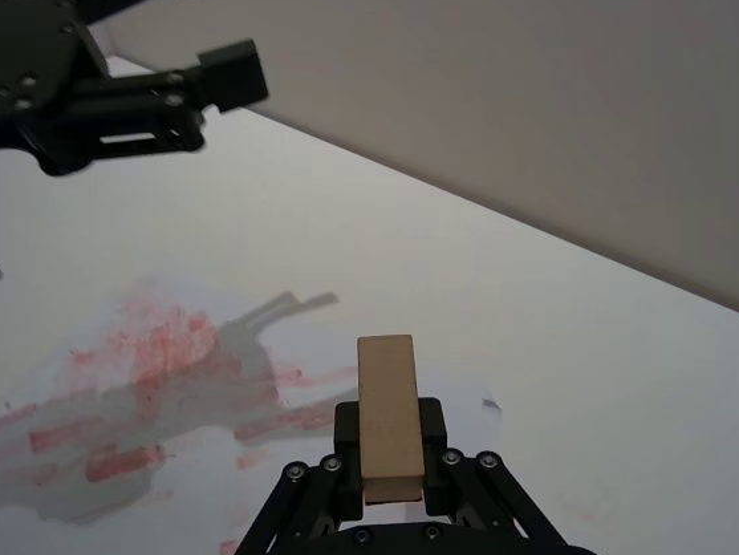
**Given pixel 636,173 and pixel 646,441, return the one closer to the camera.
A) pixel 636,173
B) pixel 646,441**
B) pixel 646,441

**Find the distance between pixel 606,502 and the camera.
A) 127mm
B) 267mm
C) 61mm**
B) 267mm

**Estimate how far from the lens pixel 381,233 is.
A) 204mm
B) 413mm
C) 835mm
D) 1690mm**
B) 413mm

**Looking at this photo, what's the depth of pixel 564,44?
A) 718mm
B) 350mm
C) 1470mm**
B) 350mm

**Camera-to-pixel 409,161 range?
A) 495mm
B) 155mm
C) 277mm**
A) 495mm

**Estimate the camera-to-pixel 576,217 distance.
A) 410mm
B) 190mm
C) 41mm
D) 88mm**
A) 410mm

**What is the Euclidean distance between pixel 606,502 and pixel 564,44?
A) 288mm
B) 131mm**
A) 288mm

